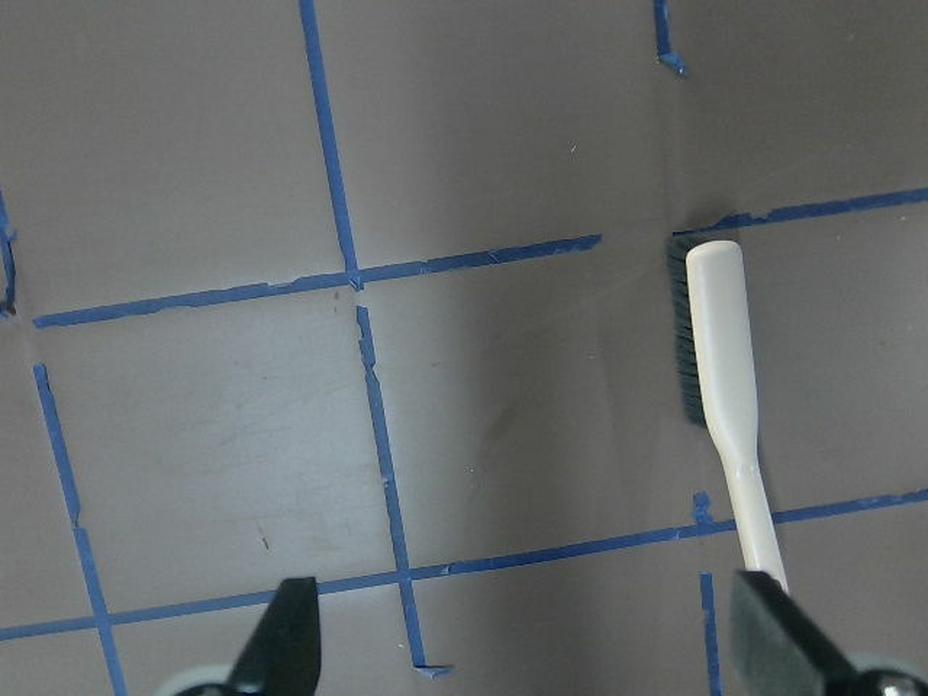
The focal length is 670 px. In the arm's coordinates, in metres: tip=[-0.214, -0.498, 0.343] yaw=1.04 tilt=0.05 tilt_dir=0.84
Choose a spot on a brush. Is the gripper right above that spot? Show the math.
Brush: at (706, 268)
Where the gripper would land: (465, 370)
Offset right in the image ≈ 0.164 m
Offset up in the image ≈ 0.073 m
Image right, in the arm's axes = (cos(yaw), sin(yaw)) = (cos(1.04), sin(1.04)) = (0.506, 0.862)
Image up, in the arm's axes = (-sin(yaw), cos(yaw)) = (-0.862, 0.506)
Move = offset right * image right + offset up * image up = 0.164 * (0.506, 0.862) + 0.073 * (-0.862, 0.506) = (0.020, 0.178) m
Target = tip + move = (-0.214, -0.498) + (0.020, 0.178) = (-0.194, -0.320) m
Length of the move = sqrt(0.020^2 + 0.178^2) = 0.179 m
Lined up (within 0.02 m)? 0.179 >= 0.02, so no
